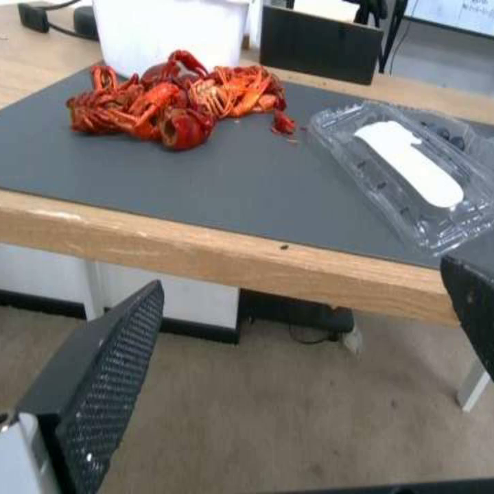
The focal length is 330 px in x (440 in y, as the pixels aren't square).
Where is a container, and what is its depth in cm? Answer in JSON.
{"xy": [140, 31], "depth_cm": 39.3}
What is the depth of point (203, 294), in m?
1.120
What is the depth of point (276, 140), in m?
0.366
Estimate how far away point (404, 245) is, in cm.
25.4
